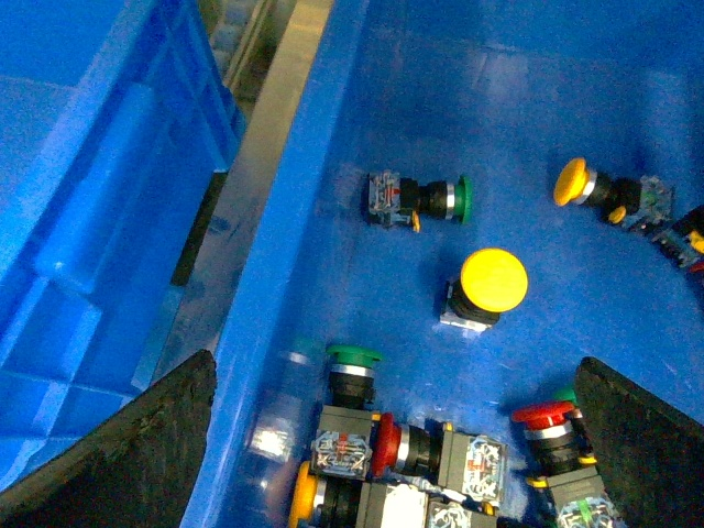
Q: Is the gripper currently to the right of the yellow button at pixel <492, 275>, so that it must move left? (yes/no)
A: no
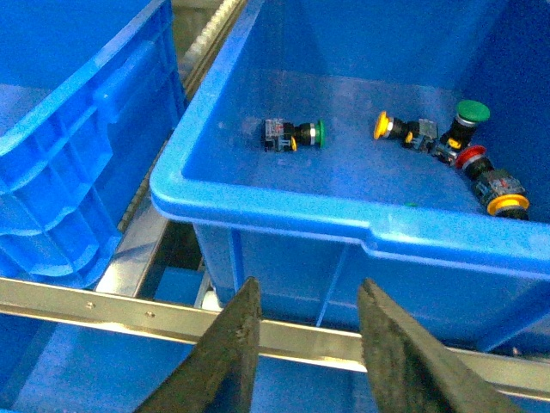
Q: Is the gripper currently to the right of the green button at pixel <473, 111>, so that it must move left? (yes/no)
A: no
